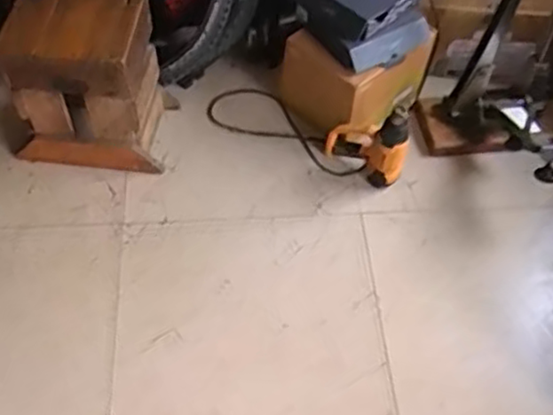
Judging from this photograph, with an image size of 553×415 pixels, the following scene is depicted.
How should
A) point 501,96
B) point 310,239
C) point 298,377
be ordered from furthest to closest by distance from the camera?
point 501,96, point 310,239, point 298,377

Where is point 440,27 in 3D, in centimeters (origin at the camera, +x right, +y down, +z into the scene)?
(44.6, -49.2, 188.2)

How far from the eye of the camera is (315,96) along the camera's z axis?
180.6 centimetres

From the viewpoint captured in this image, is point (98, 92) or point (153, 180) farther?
point (153, 180)

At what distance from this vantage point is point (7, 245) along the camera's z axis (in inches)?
64.33

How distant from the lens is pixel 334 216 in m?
1.74

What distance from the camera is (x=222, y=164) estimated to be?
1836mm

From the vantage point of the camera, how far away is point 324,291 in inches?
63.56

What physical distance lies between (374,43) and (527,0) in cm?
44.2

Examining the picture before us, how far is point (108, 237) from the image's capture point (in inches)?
66.34

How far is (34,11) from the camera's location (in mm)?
1551

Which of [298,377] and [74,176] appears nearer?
[298,377]

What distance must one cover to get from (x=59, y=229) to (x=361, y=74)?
837 millimetres

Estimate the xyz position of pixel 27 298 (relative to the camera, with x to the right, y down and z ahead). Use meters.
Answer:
(-0.574, 0.210, 1.578)

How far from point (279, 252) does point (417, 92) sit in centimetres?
65.3

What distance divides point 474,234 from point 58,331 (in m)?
1.04

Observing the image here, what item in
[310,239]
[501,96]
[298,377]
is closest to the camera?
[298,377]

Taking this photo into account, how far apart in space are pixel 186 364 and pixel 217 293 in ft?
0.58

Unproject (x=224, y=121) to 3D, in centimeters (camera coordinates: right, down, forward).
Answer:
(-14.6, -23.9, 191.2)

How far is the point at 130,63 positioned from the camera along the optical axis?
5.014ft

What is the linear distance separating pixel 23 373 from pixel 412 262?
3.059 ft

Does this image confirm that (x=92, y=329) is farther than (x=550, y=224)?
No

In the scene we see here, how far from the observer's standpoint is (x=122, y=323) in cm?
157.5
